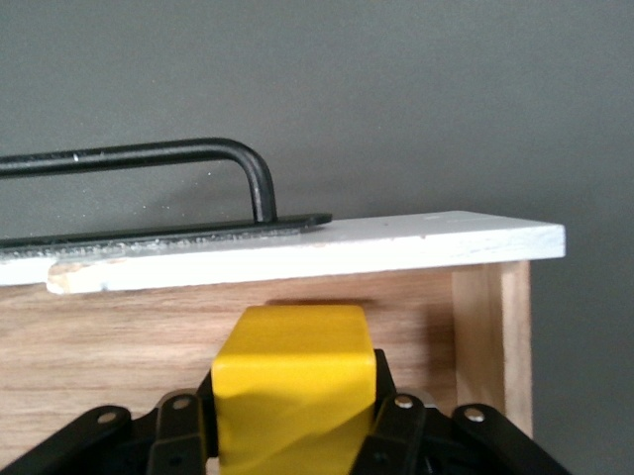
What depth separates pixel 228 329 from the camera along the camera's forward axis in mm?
168

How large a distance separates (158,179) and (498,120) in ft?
0.82

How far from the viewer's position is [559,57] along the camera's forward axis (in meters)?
0.27

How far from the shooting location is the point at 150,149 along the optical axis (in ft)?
0.43

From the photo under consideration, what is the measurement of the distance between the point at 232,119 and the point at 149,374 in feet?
0.58

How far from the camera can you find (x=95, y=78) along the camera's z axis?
0.27m

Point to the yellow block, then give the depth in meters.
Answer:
[294,376], 0.109 meters

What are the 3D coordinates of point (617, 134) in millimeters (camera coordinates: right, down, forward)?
(218, -77, 278)

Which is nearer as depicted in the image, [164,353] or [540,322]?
[164,353]

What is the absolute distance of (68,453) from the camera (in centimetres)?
9.5

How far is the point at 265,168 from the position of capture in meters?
0.14

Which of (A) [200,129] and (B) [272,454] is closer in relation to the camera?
(B) [272,454]

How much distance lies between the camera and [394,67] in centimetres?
26.8

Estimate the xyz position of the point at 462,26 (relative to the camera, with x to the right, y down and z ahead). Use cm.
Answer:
(9.9, -14.9, 26.5)

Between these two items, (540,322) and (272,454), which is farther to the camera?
(540,322)

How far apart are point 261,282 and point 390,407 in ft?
0.25

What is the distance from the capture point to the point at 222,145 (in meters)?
0.13

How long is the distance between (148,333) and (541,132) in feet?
0.94
